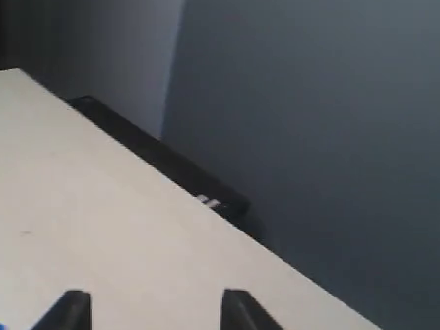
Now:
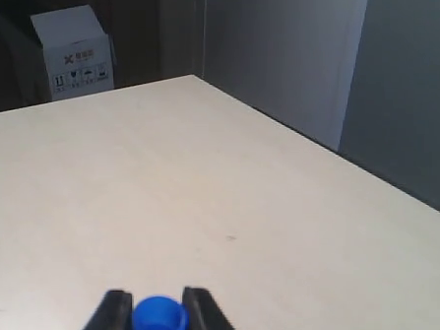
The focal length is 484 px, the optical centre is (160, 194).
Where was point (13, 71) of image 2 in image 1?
out of view
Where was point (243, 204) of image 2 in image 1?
[44, 201]
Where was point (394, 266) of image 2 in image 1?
[156, 251]
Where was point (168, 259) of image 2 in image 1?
out of view
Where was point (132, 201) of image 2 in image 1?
out of view
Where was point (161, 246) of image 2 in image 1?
out of view
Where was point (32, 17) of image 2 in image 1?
out of view
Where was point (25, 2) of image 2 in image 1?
out of view
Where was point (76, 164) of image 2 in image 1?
out of view
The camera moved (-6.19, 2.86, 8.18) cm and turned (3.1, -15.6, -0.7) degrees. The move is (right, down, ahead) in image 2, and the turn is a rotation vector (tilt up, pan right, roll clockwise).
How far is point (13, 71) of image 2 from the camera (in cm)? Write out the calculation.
Match in image 1: out of view, so can't triangulate
Depth by eye ≈ 174.1 cm
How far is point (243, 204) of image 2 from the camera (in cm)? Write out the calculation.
Match in image 1: (44, 201)
Lens distortion: small
Without the rotation = (44, 201) rotated by (-3.1, 15.6, 0.7) degrees = (178, 226)
Shift in x = 178 - 243 = -65 px
Pixels from centre = 178 - 160 = 18 px
Depth = (focal length × move right - pixels from centre × move ahead) / shift = (484 × (-6.19) - 18 × 8.18) / (-65) = (-2995.96 - 147.24) / (-65) = -3143.2 / (-65) = 48.4 cm
